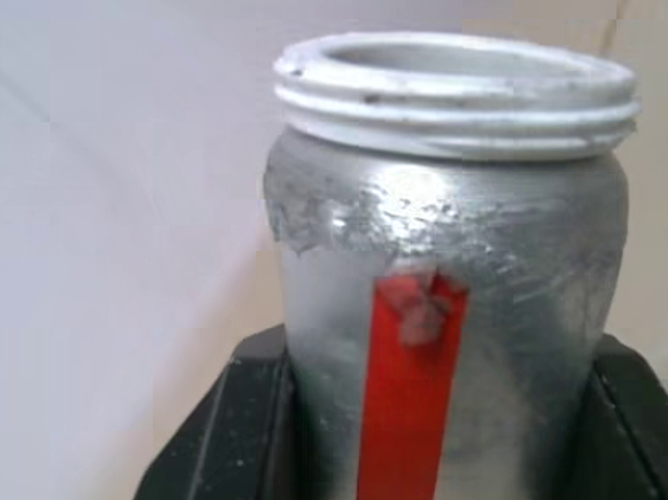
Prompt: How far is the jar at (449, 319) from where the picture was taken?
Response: 6.2 cm

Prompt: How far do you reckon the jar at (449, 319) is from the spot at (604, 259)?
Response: 1.9 cm

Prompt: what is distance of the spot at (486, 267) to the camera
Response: 6.1 cm

